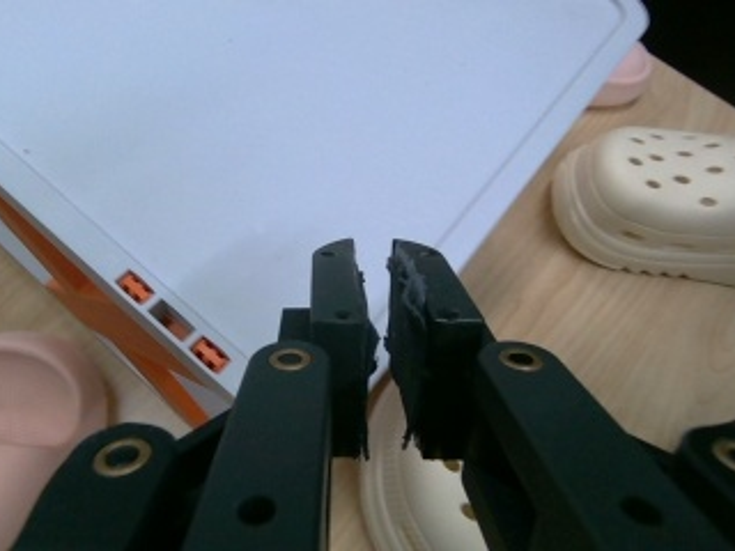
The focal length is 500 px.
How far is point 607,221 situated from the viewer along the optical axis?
35.0 cm

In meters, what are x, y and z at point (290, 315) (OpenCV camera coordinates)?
(-0.014, 0.007, 0.090)

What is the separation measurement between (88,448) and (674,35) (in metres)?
0.784

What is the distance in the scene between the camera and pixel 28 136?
0.445 ft

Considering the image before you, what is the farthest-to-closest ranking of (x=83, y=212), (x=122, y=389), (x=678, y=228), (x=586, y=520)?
(x=678, y=228)
(x=122, y=389)
(x=83, y=212)
(x=586, y=520)

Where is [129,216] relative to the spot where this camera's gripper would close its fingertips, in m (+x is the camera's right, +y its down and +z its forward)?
(-0.066, -0.018, 0.021)

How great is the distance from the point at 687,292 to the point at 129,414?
39.4 centimetres

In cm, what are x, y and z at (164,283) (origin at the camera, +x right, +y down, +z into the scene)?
(-5.3, 0.2, 12.7)

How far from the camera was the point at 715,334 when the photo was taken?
1.239ft

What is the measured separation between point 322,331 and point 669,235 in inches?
13.63

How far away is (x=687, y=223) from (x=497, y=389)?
13.35 inches

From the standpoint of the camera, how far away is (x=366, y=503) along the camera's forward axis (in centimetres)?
27.1

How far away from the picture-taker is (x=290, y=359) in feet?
0.239

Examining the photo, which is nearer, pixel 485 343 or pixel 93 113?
pixel 485 343

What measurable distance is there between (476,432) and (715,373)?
362 millimetres

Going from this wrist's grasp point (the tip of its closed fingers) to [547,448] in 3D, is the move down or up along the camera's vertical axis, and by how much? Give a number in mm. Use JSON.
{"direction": "down", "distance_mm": 18}

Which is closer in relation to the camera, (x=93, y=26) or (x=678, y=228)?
(x=93, y=26)

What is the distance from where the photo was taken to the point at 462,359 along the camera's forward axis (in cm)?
8.1

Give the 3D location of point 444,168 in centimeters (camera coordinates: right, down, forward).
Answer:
(2.5, -3.5, 16.5)

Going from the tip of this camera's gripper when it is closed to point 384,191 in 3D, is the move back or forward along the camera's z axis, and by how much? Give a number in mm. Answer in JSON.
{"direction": "forward", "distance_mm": 44}

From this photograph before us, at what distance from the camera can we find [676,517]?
0.166 ft

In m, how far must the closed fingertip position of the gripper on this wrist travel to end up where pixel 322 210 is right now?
0.044

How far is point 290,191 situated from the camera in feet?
0.488

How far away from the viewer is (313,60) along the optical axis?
6.84 inches

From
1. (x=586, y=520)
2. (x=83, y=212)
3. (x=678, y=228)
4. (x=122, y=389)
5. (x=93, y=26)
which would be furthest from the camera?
(x=678, y=228)

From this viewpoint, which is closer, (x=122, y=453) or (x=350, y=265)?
(x=122, y=453)

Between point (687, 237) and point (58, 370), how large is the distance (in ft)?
1.283
